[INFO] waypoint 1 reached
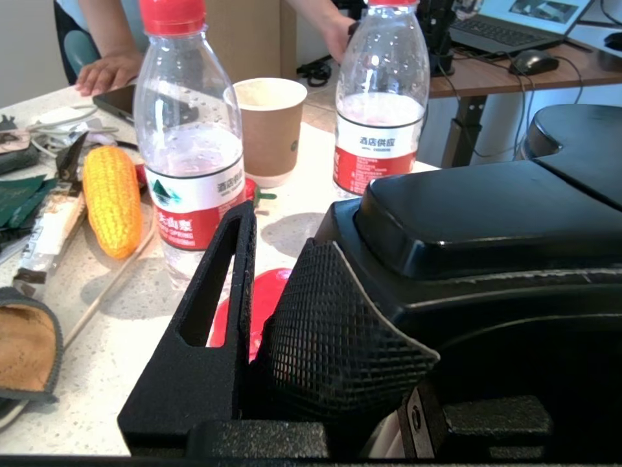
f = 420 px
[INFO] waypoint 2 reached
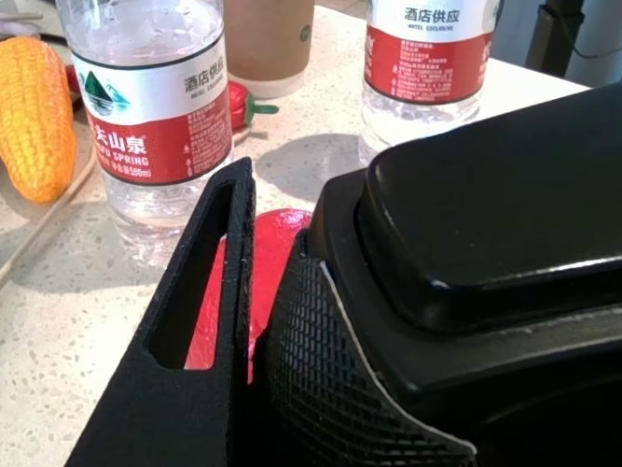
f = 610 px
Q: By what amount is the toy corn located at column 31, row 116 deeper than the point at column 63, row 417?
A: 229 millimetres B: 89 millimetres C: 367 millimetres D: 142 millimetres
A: B
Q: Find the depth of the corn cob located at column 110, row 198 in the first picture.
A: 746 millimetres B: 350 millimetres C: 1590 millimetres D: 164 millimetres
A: B
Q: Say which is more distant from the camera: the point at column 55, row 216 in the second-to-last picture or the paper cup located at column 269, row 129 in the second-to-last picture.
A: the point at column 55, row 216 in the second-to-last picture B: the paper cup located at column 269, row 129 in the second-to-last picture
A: B
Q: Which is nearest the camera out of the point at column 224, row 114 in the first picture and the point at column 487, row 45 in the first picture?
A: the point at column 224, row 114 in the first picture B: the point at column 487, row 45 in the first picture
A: A
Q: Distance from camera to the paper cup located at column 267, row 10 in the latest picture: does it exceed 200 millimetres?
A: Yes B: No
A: A
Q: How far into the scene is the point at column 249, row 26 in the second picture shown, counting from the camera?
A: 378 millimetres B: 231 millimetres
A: A
